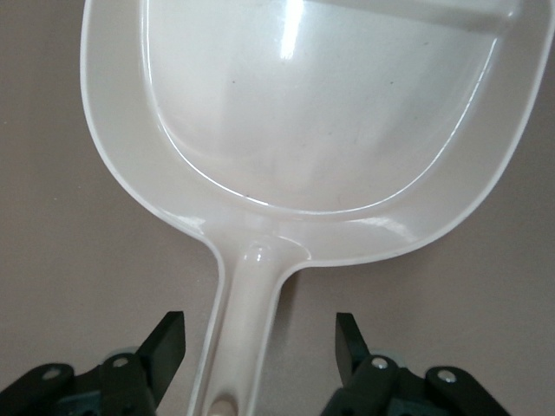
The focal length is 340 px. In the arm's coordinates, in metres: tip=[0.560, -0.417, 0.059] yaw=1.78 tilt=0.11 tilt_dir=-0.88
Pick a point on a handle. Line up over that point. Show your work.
Handle: at (253, 273)
Where the gripper would land: (264, 320)
Gap right in the image ≈ -0.006 m
Gap up in the image ≈ 0.026 m
Image right, in the arm's axes = (cos(yaw), sin(yaw)) = (cos(1.78), sin(1.78)) = (-0.208, 0.978)
Image up, in the arm's axes = (-sin(yaw), cos(yaw)) = (-0.978, -0.208)
Move = gap right × image right + gap up × image up = -0.006 × (-0.208, 0.978) + 0.026 × (-0.978, -0.208) = (-0.024, -0.011) m
Target = tip + move = (0.560, -0.417) + (-0.024, -0.011) = (0.536, -0.428) m
Length of the move = √((-0.024)² + (-0.011)²) = 0.026 m
Lined up already (within 0.02 m)? 0.026 ≥ 0.02, so no
